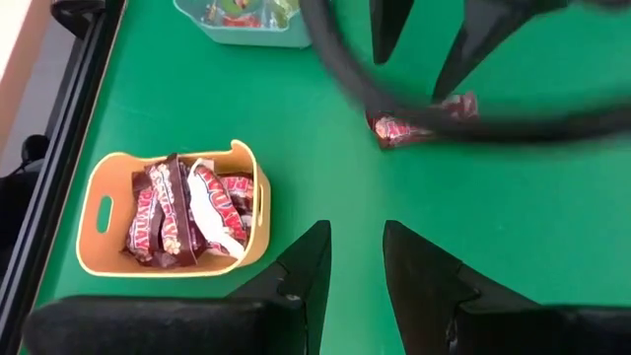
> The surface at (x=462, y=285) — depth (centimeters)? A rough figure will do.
6 centimeters
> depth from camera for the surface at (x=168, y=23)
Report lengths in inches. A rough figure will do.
15 inches
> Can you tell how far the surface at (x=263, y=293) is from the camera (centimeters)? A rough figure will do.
6 centimeters
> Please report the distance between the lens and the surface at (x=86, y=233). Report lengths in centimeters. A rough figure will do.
26 centimeters
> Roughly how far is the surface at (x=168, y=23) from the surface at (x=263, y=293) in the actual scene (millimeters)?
432 millimeters
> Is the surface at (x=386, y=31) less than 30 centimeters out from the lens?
yes
